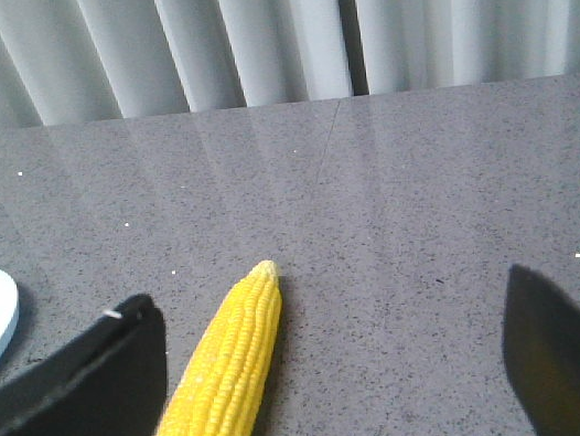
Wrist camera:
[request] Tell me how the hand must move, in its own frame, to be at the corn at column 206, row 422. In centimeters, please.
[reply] 6.9 cm to the left / 15.5 cm down / 13.3 cm forward
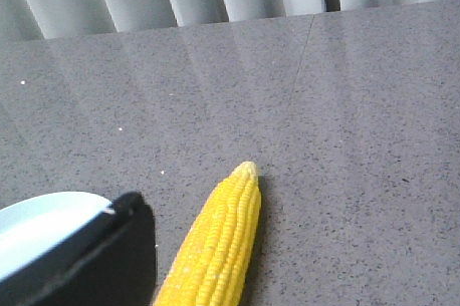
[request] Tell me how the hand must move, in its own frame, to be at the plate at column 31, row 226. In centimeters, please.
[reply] 24.3 cm to the left / 19.7 cm down / 27.0 cm forward
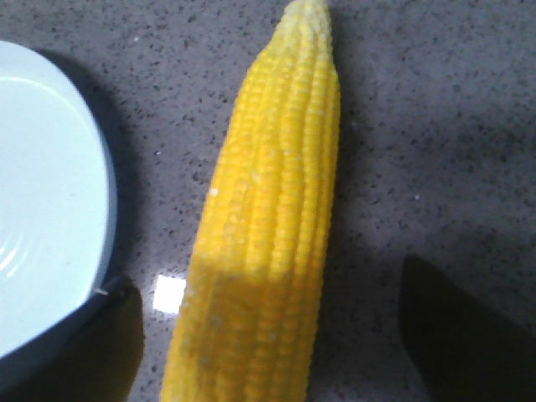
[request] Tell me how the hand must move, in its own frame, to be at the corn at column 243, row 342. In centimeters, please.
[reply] 1.0 cm to the left / 2.1 cm down / 0.9 cm forward
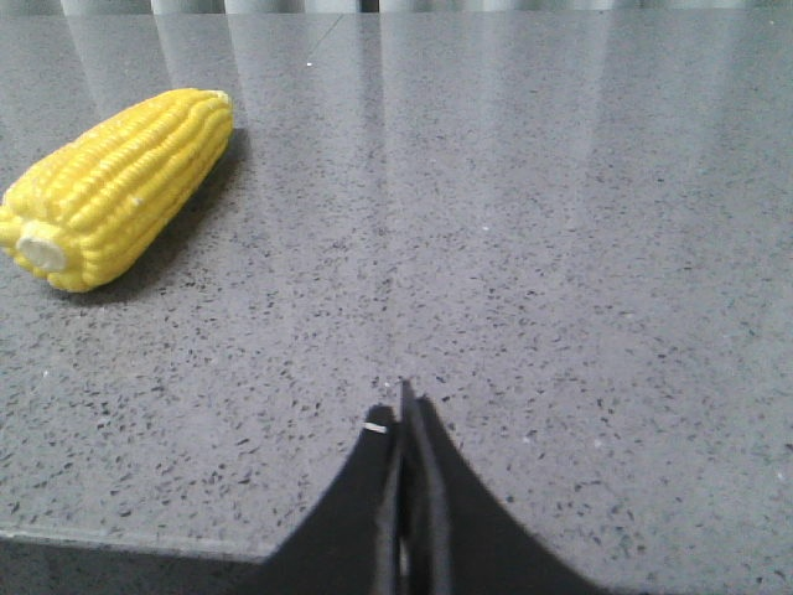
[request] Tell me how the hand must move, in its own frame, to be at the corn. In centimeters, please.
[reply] 11.3 cm to the left / 1.9 cm up / 11.8 cm forward
